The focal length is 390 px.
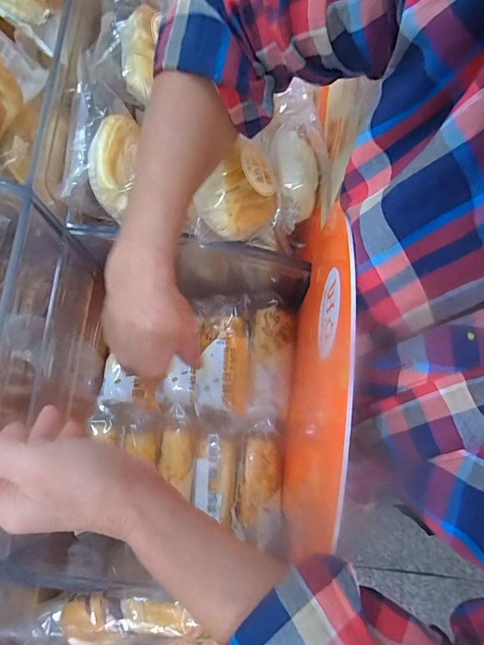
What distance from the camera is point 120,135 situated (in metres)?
0.39

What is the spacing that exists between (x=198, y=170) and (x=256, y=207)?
0.09 metres

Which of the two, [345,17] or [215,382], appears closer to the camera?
[345,17]

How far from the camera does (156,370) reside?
306 millimetres

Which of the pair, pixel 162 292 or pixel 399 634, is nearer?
pixel 399 634

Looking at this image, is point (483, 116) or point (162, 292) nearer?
point (483, 116)

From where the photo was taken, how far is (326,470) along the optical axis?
39.4 centimetres

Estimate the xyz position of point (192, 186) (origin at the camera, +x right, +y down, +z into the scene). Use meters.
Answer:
(-0.039, -0.098, 0.300)

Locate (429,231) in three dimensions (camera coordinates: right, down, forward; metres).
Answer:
(0.099, -0.046, 0.219)

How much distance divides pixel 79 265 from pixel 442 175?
1.099 feet

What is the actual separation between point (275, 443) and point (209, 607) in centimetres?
24.9

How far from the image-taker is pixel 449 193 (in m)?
0.21

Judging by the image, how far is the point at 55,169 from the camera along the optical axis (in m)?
0.38

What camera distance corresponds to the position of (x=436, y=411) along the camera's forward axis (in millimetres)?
220

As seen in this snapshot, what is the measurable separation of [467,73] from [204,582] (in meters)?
0.28

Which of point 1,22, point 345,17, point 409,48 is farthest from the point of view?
point 1,22

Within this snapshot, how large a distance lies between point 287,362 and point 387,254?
21.4cm

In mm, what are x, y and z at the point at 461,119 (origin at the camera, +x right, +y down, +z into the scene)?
(97, -88, 190)

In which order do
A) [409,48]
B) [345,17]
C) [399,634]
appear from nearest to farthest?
1. [399,634]
2. [409,48]
3. [345,17]

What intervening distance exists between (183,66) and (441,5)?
0.520ft

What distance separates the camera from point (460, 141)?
193mm

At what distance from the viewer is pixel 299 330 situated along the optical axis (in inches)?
17.25

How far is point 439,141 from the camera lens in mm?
198
